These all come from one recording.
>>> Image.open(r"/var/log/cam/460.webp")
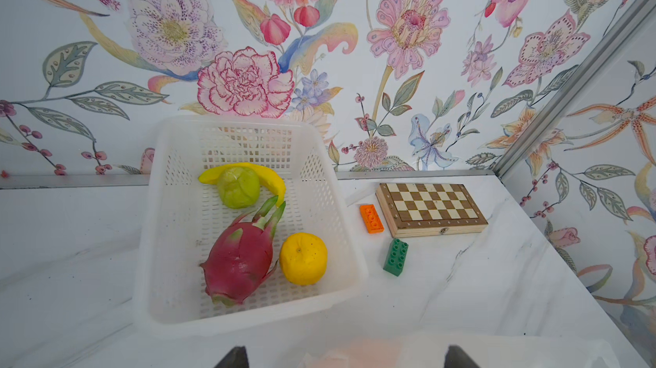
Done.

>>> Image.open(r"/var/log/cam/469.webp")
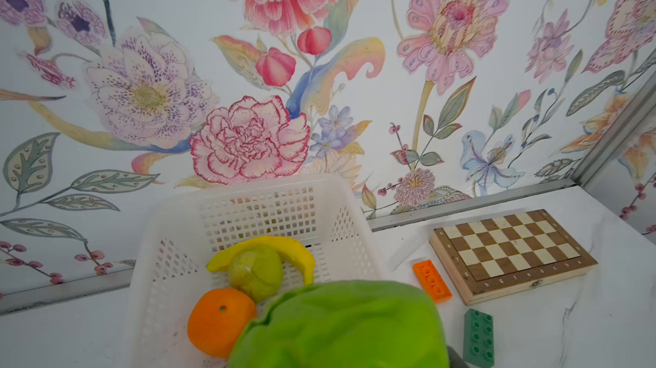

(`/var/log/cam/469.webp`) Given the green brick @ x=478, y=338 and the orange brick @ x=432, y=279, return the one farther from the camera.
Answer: orange brick
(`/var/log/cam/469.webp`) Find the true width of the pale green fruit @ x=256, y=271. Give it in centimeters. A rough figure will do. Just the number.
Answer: 7
